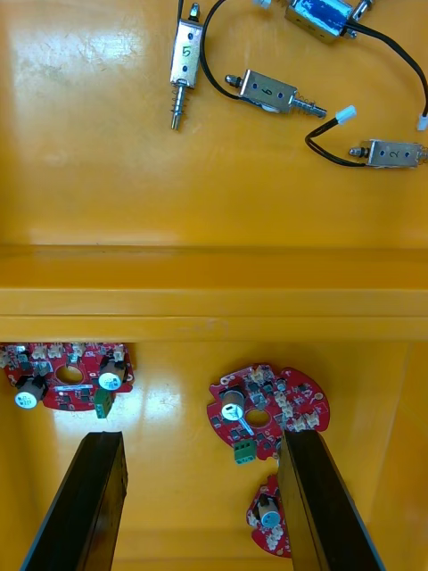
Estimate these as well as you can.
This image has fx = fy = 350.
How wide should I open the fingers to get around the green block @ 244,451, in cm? 1.7cm
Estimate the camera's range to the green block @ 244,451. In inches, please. 10.7in
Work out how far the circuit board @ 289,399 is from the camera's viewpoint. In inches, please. 10.1in
